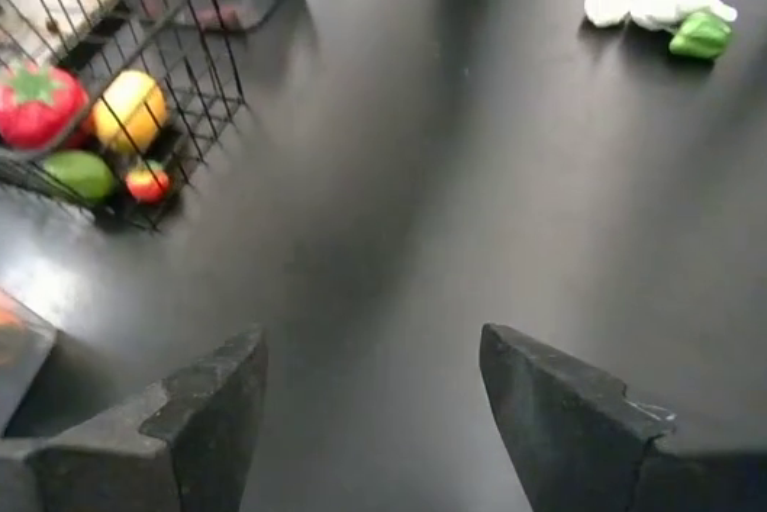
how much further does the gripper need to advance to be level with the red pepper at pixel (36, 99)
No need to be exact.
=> About 11 in.
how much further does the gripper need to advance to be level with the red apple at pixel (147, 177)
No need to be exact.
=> About 11 in.
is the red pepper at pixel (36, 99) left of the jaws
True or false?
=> True.
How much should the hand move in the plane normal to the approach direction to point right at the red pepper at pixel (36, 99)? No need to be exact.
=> 9 in left / 2 in up.
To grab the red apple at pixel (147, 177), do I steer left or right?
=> Left.
